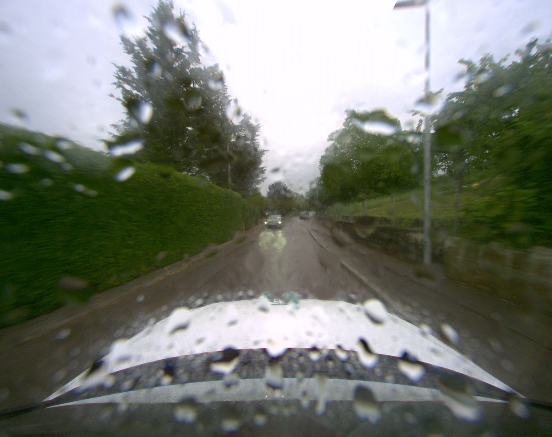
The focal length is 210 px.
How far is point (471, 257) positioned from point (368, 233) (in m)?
5.06

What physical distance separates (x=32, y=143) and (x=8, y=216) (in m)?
0.97

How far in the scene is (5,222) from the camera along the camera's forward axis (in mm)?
2608

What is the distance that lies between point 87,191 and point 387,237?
7.87 m

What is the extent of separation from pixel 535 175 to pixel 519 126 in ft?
2.71

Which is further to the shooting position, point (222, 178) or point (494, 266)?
point (222, 178)

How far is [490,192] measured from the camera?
367 cm

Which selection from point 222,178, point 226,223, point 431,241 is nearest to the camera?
point 431,241

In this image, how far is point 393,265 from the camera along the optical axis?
19.2ft

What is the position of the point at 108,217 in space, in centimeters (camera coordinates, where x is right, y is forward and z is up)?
(-300, 382, 2)

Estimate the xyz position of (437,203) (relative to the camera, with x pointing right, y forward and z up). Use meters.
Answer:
(6.44, 8.50, 0.59)

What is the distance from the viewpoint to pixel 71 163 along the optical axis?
3169 mm

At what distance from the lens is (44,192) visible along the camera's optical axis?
9.46 ft

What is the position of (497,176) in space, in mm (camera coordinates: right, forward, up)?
(3883, 3750, 720)

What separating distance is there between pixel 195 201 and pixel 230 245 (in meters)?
4.18

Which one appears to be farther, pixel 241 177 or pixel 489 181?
pixel 241 177

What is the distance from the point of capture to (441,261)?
15.7 ft

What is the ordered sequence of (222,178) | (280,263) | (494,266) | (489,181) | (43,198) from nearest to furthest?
(43,198), (494,266), (489,181), (280,263), (222,178)

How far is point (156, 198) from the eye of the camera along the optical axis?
5.11 metres

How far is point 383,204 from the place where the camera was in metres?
15.1

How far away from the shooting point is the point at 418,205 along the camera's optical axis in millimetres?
9651

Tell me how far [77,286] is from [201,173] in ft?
53.9

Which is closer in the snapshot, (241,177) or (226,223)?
(226,223)
